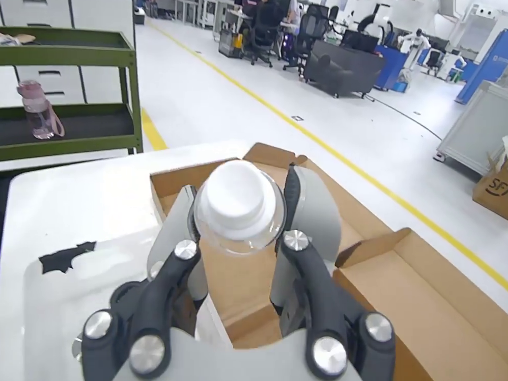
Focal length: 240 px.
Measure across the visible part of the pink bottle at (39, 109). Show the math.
True size ≈ 8.8 cm
Endpoints: (26, 114), (51, 105)
Size in the image = √((51 − 26)² + (114 − 105)²) = 27 px
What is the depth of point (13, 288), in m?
0.350
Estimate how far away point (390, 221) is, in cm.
146.9
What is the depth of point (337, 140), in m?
2.230
